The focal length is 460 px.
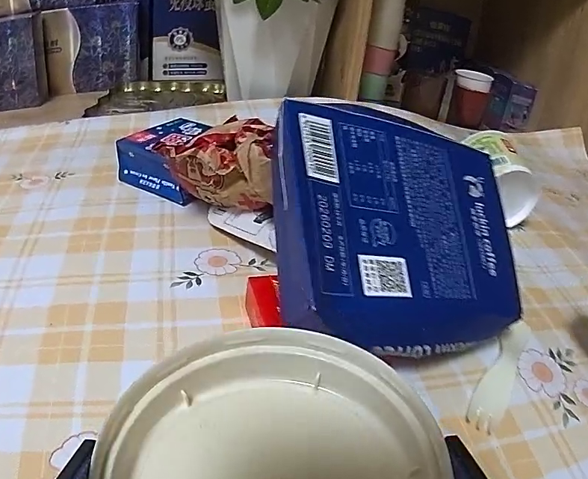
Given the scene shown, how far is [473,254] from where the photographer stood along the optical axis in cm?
25.2

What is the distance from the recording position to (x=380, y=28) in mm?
621

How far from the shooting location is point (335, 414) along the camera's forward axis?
0.375ft

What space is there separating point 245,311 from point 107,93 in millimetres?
585

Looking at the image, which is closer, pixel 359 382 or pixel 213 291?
pixel 359 382

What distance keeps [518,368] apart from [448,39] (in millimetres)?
829

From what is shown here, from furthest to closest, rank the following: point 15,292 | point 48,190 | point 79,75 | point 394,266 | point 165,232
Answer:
point 79,75
point 48,190
point 165,232
point 15,292
point 394,266

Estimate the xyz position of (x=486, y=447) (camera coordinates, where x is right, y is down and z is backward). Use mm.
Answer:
(103, 104, -207)

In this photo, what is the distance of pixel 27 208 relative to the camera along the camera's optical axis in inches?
13.59

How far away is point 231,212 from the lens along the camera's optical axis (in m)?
0.33

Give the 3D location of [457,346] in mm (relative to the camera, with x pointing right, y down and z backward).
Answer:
(91, 57, -238)

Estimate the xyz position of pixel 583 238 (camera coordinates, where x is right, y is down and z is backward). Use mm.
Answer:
(326, -14, -446)

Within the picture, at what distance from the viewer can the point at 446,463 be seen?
99 mm

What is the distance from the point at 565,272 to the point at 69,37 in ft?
2.61

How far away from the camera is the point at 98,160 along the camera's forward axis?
1.418 feet

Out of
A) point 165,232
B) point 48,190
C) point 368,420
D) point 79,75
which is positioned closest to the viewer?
point 368,420

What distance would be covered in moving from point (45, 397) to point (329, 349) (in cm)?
16.3

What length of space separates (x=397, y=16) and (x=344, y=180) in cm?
51.2

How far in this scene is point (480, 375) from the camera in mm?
251

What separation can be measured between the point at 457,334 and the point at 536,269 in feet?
0.61

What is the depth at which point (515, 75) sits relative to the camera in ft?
2.76

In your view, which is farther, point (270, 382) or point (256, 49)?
point (256, 49)

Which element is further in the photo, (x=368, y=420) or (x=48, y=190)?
(x=48, y=190)
